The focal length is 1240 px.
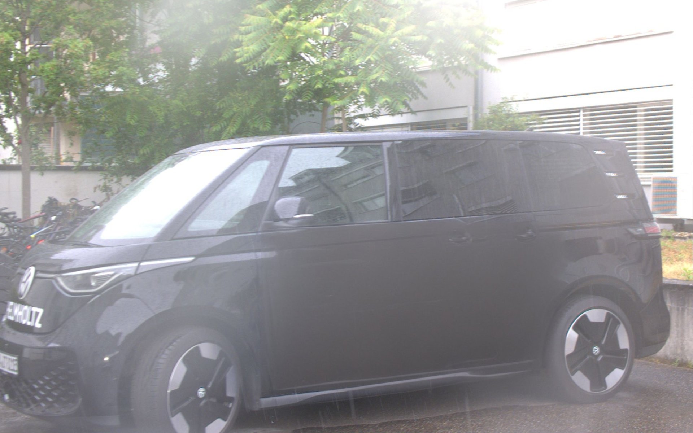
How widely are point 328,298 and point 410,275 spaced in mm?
657

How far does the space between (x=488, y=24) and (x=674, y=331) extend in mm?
9415

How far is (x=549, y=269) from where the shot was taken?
835 centimetres

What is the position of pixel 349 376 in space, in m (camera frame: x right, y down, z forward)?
(0.03, 1.01, 7.68)

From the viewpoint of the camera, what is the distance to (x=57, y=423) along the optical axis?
22.8 feet

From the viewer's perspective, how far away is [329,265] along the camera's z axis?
24.6ft

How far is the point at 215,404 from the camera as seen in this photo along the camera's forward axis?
7.20m

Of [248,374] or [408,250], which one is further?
[408,250]

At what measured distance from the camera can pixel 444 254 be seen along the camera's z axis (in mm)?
7816

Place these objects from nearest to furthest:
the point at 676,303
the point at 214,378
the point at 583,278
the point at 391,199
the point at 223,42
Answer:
the point at 214,378, the point at 391,199, the point at 583,278, the point at 676,303, the point at 223,42

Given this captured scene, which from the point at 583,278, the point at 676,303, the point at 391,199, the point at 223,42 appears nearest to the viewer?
the point at 391,199

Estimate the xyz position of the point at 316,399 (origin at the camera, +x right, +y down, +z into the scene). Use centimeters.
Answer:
(-16, 112, 743)

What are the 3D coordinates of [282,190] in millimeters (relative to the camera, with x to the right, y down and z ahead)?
(-373, -129, 7422)

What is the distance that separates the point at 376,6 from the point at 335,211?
33.0 feet

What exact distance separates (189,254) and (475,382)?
2.08m

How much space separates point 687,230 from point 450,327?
34.9 feet

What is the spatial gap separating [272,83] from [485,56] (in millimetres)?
3552

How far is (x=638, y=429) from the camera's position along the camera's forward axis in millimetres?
7936

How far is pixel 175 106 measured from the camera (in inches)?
817

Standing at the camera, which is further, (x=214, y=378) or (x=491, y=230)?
(x=491, y=230)

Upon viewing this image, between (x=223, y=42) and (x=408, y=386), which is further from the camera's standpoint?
(x=223, y=42)

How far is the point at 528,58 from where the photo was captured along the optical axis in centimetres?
2095

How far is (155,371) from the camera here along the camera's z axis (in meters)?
6.94
